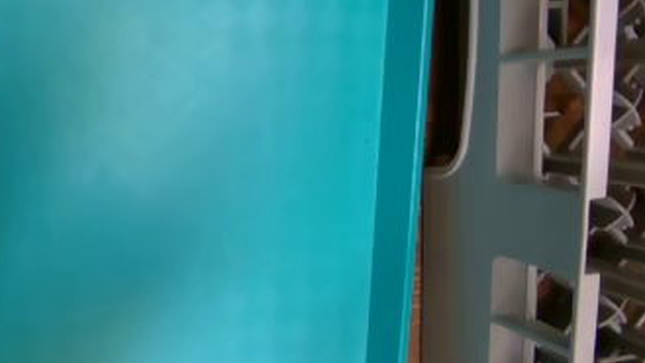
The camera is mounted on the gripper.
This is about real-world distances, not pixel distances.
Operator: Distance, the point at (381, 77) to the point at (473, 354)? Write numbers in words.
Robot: One hundred forty-three millimetres.
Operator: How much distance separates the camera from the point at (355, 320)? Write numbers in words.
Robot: Three hundred thirty-seven millimetres.
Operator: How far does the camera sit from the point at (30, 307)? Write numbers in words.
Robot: Two hundred seventy-two millimetres.
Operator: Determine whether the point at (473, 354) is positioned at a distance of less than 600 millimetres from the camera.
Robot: Yes.
